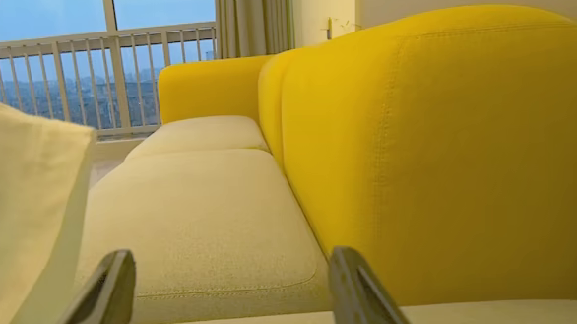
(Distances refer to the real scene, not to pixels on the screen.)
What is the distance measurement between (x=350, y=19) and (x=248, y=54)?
1.63 meters

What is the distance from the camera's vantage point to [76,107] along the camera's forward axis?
11.497 feet

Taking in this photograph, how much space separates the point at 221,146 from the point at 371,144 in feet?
3.67

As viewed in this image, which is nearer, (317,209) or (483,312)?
(483,312)

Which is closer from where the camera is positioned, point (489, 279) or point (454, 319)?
point (454, 319)

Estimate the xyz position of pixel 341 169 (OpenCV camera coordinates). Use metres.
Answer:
(0.071, 0.012, 0.682)

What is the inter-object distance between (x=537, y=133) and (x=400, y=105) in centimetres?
14.7

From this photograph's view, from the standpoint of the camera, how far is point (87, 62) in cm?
344.5

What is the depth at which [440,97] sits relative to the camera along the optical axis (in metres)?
0.56

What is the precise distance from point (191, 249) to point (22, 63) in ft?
10.83

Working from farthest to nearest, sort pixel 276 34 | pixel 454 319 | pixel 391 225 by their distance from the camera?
pixel 276 34
pixel 391 225
pixel 454 319

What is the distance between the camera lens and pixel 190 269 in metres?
0.71

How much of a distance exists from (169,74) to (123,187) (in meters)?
1.65

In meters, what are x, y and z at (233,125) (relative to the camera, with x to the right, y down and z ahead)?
(-0.240, -0.159, 2.174)

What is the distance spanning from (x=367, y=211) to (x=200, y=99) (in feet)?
7.12

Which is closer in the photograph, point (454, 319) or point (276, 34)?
point (454, 319)

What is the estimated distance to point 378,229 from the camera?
1.946ft

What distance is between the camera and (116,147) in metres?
3.49

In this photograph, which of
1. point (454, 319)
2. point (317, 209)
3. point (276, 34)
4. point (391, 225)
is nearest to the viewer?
point (454, 319)

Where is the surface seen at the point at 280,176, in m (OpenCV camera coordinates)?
(-0.019, 0.038, 1.193)

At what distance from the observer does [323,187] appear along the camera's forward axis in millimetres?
798

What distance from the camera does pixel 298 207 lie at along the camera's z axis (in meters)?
0.99

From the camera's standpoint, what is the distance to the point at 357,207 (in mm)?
611
